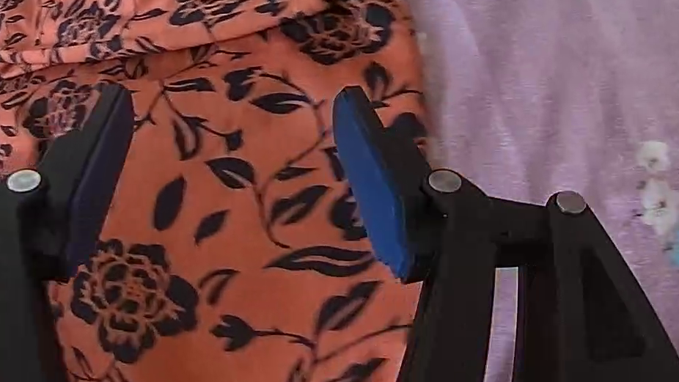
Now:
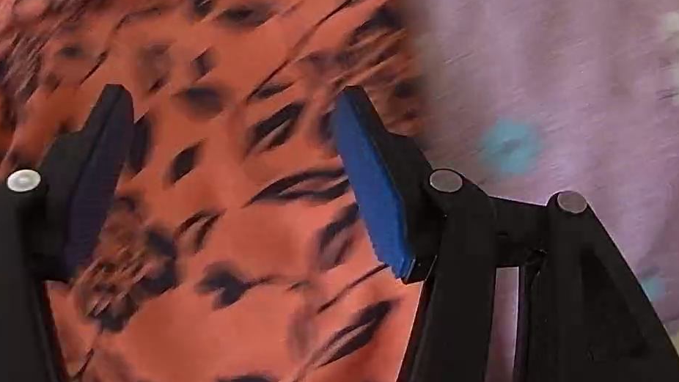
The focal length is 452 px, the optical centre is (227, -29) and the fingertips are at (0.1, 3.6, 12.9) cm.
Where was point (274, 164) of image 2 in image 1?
[291, 237]
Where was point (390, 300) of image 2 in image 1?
[380, 358]
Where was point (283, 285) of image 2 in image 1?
[288, 338]
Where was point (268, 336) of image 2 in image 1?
[268, 378]
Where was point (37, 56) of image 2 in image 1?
[78, 105]
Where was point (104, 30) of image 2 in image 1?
[144, 93]
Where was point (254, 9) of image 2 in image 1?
[287, 98]
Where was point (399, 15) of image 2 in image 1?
[420, 125]
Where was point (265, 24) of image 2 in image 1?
[295, 112]
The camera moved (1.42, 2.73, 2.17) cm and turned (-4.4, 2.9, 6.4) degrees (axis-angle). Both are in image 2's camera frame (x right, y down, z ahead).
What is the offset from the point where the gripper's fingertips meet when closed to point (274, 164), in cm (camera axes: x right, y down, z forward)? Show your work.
Match in image 1: (291, 237)
Lens distortion: too large to triangulate
Depth by eye ≈ 17.1 cm
Right of the camera ≈ 1.9 cm
Down from the camera ≈ 7.8 cm
Offset = (right, down, depth) - fingertips = (1.9, 7.8, 17.1) - (0.1, 3.6, 12.9) = (1.8, 4.2, 4.2) cm
Between the fingers? no
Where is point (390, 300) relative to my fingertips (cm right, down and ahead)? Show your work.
Match in image 1: (380, 358)
Lens distortion: too large to triangulate
Depth by eye ≈ 11.1 cm
Right of the camera ≈ 5.3 cm
Down from the camera ≈ 10.7 cm
Offset = (right, down, depth) - fingertips = (5.3, 10.7, 11.1) - (0.1, 3.6, 12.9) = (5.2, 7.1, -1.8) cm
Between the fingers? no
